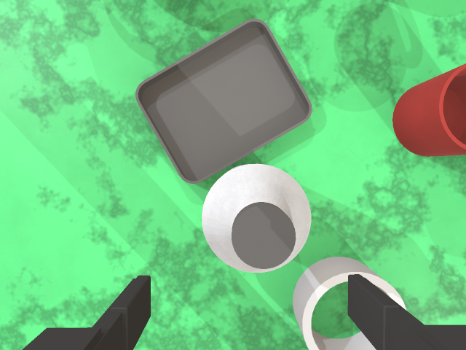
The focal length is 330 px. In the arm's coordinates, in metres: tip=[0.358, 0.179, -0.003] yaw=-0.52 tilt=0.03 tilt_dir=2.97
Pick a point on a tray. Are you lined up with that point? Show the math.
Tray: at (223, 101)
Going straight down, the gripper lands at: (246, 265)
Offset right in the image ≈ -0.018 m
Offset up in the image ≈ 0.121 m
Image right, in the arm's axes = (cos(yaw), sin(yaw)) = (cos(-0.52), sin(-0.52)) = (0.868, -0.497)
Image up, in the arm's axes = (-sin(yaw), cos(yaw)) = (0.497, 0.868)
Move = offset right * image right + offset up * image up = -0.018 * (0.868, -0.497) + 0.121 * (0.497, 0.868) = (0.045, 0.114) m
Target = tip + move = (0.358, 0.179) + (0.045, 0.114) = (0.403, 0.293) m
Length of the move = sqrt(0.045^2 + 0.114^2) = 0.123 m
Lined up (within 0.02 m)? 0.123 >= 0.02, so no
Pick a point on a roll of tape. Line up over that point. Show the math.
Roll of tape: at (320, 284)
Going straight down, the gripper lands at: (246, 265)
Offset right in the image ≈ 0.066 m
Offset up in the image ≈ -0.043 m
Image right, in the arm's axes = (cos(yaw), sin(yaw)) = (cos(-0.52), sin(-0.52)) = (0.868, -0.497)
Image up, in the arm's axes = (-sin(yaw), cos(yaw)) = (0.497, 0.868)
Move = offset right * image right + offset up * image up = 0.066 * (0.868, -0.497) + (-0.043) * (0.497, 0.868) = (0.036, -0.070) m
Target = tip + move = (0.358, 0.179) + (0.036, -0.070) = (0.394, 0.109) m
Length of the move = sqrt(0.036^2 + (-0.070)^2) = 0.079 m
Lined up to begin with (within 0.02 m)? 0.079 >= 0.02, so no
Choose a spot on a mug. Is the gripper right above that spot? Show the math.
Mug: at (427, 116)
Going straight down, the gripper lands at: (246, 265)
Offset right in the image ≈ 0.149 m
Offset up in the image ≈ 0.099 m
Image right, in the arm's axes = (cos(yaw), sin(yaw)) = (cos(-0.52), sin(-0.52)) = (0.868, -0.497)
Image up, in the arm's axes = (-sin(yaw), cos(yaw)) = (0.497, 0.868)
Move = offset right * image right + offset up * image up = 0.149 * (0.868, -0.497) + 0.099 * (0.497, 0.868) = (0.179, 0.012) m
Target = tip + move = (0.358, 0.179) + (0.179, 0.012) = (0.537, 0.191) m
Length of the move = sqrt(0.179^2 + 0.012^2) = 0.179 m
Lined up (within 0.02 m)? 0.179 >= 0.02, so no
